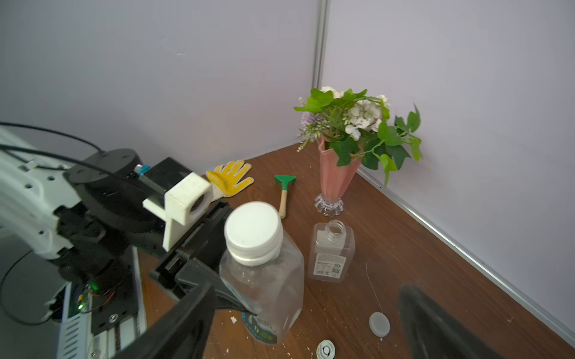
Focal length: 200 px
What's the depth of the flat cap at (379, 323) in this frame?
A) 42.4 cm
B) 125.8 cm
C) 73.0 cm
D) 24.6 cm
A

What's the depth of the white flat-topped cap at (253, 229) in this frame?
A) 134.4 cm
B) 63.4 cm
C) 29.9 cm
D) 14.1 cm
D

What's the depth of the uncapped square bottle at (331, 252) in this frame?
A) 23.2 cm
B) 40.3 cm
B

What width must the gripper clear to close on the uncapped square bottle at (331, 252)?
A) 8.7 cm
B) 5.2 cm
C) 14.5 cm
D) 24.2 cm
A

